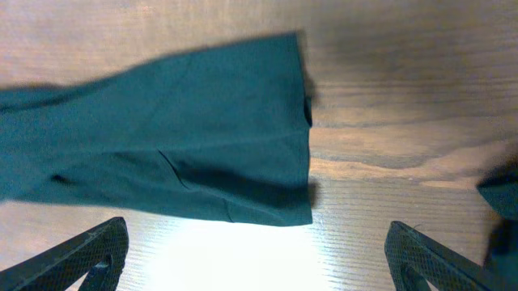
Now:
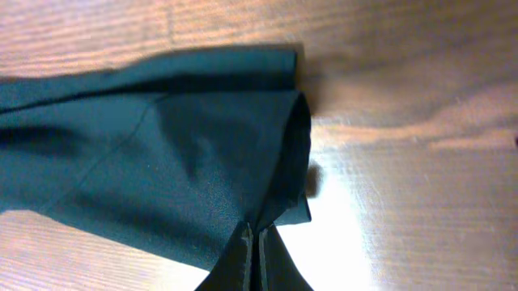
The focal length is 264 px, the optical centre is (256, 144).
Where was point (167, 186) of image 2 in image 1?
[210, 196]
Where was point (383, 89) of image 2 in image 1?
[391, 140]
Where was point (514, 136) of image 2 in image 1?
[475, 183]
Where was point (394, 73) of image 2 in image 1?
[400, 130]
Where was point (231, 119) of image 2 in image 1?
[275, 148]
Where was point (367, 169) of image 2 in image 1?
[376, 197]
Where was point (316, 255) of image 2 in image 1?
[329, 264]
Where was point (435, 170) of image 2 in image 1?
[424, 202]
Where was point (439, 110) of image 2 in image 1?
[428, 160]
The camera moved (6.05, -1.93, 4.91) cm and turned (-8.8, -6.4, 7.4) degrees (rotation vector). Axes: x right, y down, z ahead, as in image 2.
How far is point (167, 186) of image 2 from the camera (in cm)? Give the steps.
In image 1: (210, 196)
Lens distortion: small
Without the rotation = (210, 196) rotated by (8.8, 6.4, -7.4) degrees = (245, 158)
Shift in x = 245 − 167 = 78 px
Pixels from centre = 245 − 256 = -11 px
Depth = (focal length × move right − pixels from centre × move ahead) / shift = (264 × 6.05 − (-11) × 4.91) / 78 = (1597.2 − (-54.01)) / 78 = 1651.21 / 78 = 21.2 cm
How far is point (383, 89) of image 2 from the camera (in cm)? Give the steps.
In image 1: (391, 140)
Lens distortion: small
Without the rotation = (391, 140) rotated by (8.8, 6.4, -7.4) degrees = (429, 76)
Shift in x = 429 − 383 = 46 px
Pixels from centre = 429 − 256 = 173 px
Depth = (focal length × move right − pixels from centre × move ahead) / shift = (264 × 6.05 − 173 × 4.91) / 46 = (1597.2 − 849.43) / 46 = 747.77 / 46 = 16.3 cm
